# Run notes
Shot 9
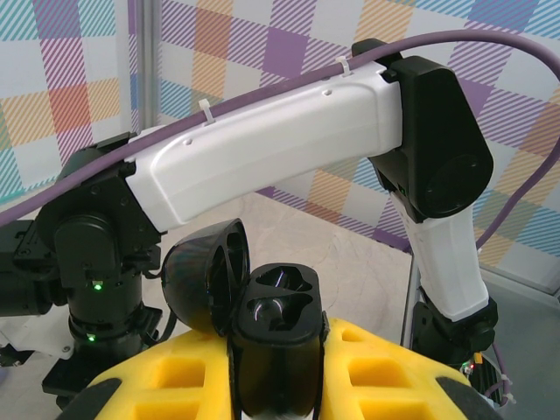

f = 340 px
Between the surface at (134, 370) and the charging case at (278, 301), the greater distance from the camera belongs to the charging case at (278, 301).
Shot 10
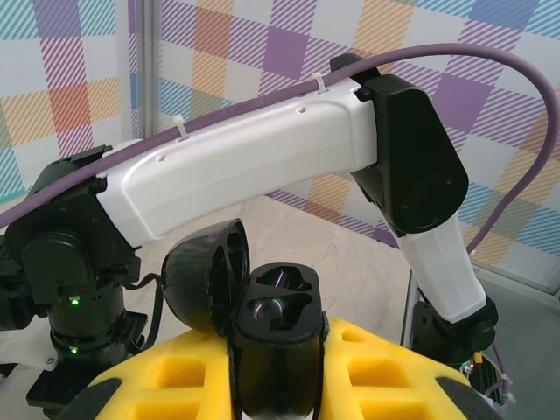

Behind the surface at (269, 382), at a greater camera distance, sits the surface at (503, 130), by 55.1 cm.
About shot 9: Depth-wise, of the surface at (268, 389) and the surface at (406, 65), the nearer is the surface at (268, 389).
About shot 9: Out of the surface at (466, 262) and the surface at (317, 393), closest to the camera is the surface at (317, 393).
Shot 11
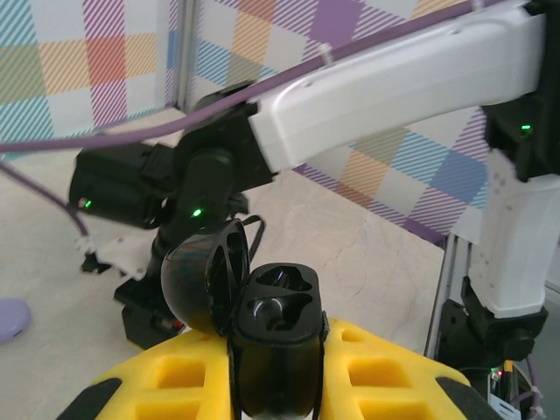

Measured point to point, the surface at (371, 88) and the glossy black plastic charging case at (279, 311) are 18.2 cm apart.
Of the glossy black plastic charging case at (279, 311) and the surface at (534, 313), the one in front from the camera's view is the glossy black plastic charging case at (279, 311).
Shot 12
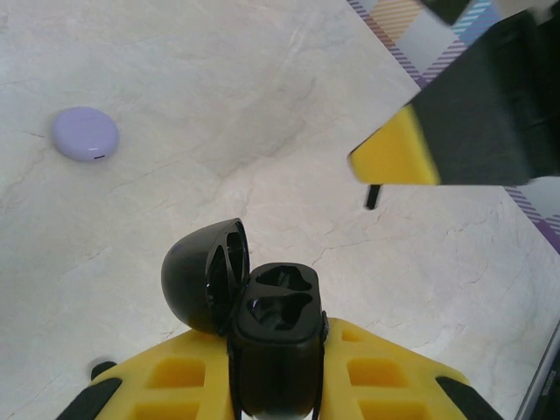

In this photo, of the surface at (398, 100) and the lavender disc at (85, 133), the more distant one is the surface at (398, 100).
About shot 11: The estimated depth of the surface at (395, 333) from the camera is 49.2 cm.
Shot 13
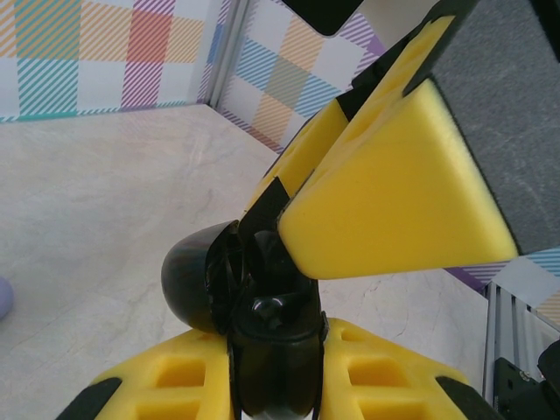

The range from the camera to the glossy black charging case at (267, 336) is 6.8 cm.
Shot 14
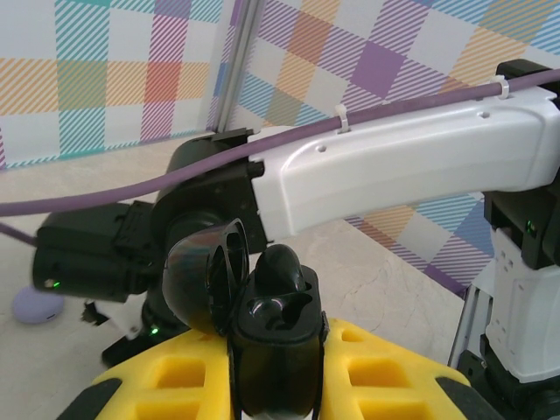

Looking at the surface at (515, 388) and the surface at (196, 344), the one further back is the surface at (515, 388).
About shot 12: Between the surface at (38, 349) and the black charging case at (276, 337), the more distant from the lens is the surface at (38, 349).
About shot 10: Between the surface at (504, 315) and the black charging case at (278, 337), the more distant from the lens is the surface at (504, 315).
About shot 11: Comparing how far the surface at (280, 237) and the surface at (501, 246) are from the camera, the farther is the surface at (280, 237).
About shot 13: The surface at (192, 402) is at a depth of 5.5 cm.
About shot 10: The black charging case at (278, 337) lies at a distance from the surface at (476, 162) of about 72.0 cm.
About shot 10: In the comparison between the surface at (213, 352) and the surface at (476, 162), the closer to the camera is the surface at (213, 352).
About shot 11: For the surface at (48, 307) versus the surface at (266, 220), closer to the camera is the surface at (48, 307).
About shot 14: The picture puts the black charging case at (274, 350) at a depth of 6.7 cm.
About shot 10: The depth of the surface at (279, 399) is 7.1 cm.
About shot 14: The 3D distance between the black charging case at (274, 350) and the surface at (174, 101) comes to 81.8 cm.
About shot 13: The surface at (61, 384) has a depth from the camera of 26.4 cm.
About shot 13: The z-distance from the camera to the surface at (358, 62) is 67.2 cm.
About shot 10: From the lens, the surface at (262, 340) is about 6.8 cm away.
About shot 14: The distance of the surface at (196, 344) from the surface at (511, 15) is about 73.3 cm.
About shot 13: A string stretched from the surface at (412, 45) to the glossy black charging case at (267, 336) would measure 7.4 cm.
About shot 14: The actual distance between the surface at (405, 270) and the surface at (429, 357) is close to 19.8 cm.
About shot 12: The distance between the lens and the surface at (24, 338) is 21.4 cm.
